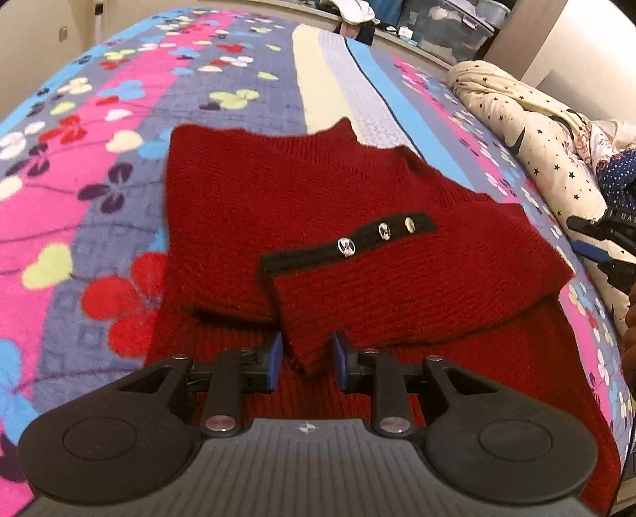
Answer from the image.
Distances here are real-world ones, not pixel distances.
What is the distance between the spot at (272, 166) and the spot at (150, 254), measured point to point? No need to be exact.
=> about 12 cm
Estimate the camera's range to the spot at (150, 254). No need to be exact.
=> about 19 cm
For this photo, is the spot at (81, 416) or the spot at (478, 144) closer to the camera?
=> the spot at (81, 416)
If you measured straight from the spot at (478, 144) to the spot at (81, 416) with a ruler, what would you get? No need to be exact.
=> about 88 cm
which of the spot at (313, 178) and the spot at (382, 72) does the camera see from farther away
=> the spot at (382, 72)
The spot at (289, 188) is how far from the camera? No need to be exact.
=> about 23 cm
